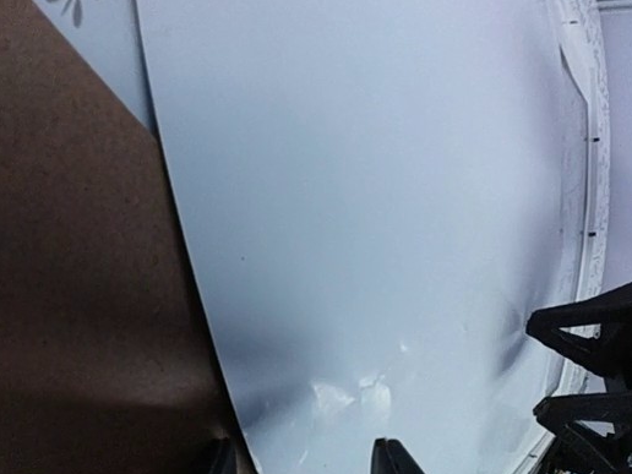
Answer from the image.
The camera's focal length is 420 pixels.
The segment joining the surface at column 473, row 167 and the surface at column 328, row 377 has a length of 11 centimeters.
Of the surface at column 175, row 333 and the surface at column 391, row 274, the more remote from the camera is the surface at column 391, row 274.
The 3D distance between the surface at column 561, row 448 and the surface at column 586, row 143 comes to 42 centimeters.
The surface at column 561, row 448 has a depth from the camera of 48 centimeters.
The surface at column 586, row 143 has a depth from the camera of 39 centimeters.
Looking at the surface at column 473, row 167 and the surface at column 328, row 377, the camera sits closer to the surface at column 328, row 377.
The distance between the lens and the surface at column 417, row 255 is 15 centimeters.
